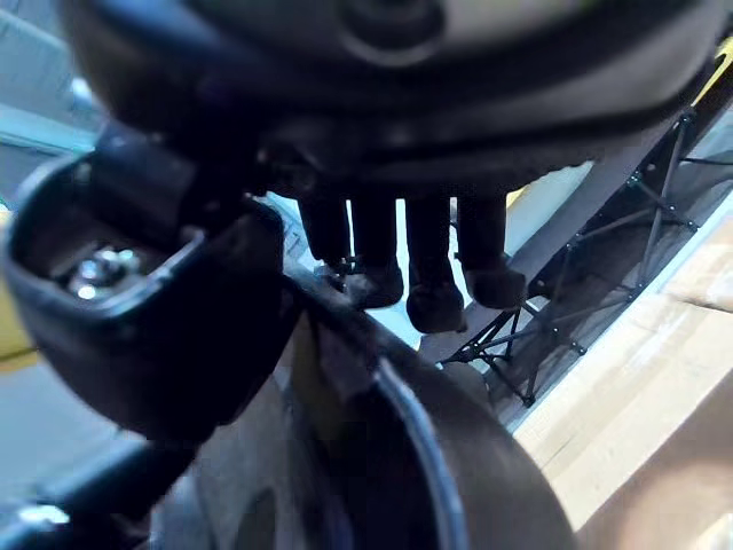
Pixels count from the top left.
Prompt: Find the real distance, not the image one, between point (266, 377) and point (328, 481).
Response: about 2.6 cm

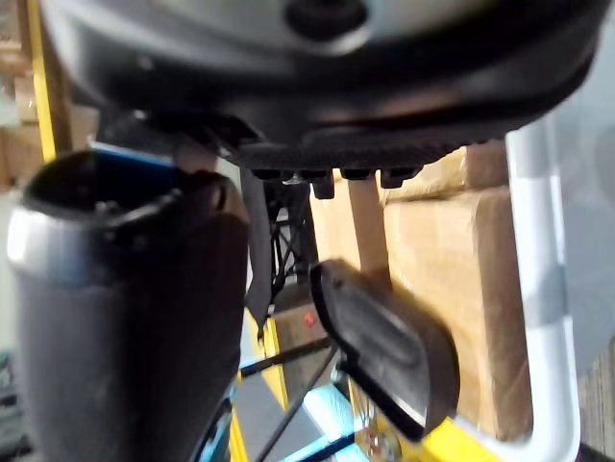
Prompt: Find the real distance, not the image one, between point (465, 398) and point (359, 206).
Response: about 24.7 cm

